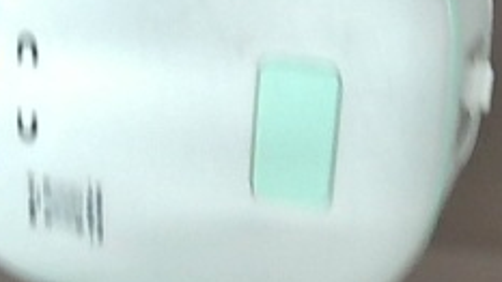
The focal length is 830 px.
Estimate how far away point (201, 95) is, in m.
0.254
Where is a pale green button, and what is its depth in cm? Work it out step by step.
Location: (298, 91)
Endpoints: (290, 203), (301, 62)
Apparent size = sqrt((301 - 290)**2 + (203 - 62)**2) = 141 px
Actual size ~ 4.5 cm
Distance from the camera = focal length * actual size / apparent size = 830 * 4.5 / 141 = 26.5 cm
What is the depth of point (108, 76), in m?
0.261
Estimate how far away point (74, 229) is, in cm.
27.8
